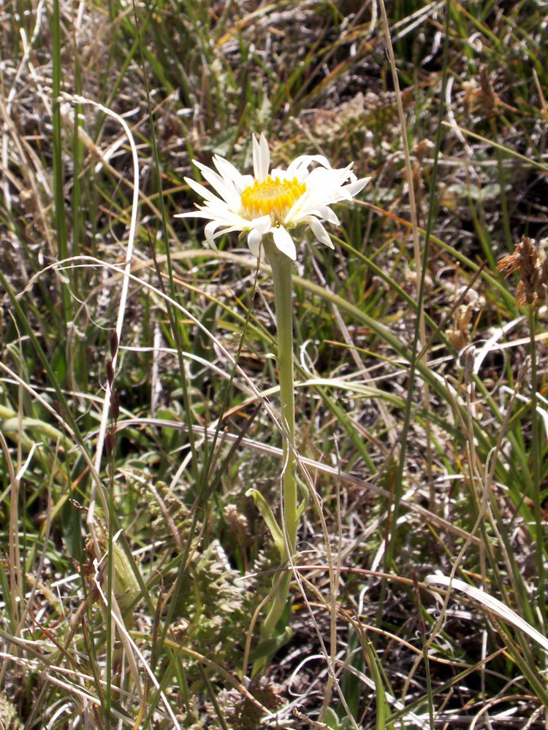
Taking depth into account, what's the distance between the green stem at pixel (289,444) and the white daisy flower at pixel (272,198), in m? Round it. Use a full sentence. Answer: The real-world distance between the green stem at pixel (289,444) and the white daisy flower at pixel (272,198) is approximately 0.05 m.
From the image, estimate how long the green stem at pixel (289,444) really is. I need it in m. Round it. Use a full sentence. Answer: Tip to tip, the green stem at pixel (289,444) measures about 0.09 m.
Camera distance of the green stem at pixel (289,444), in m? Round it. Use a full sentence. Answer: Along the camera's viewing axis, the green stem at pixel (289,444) is 0.20 m out.
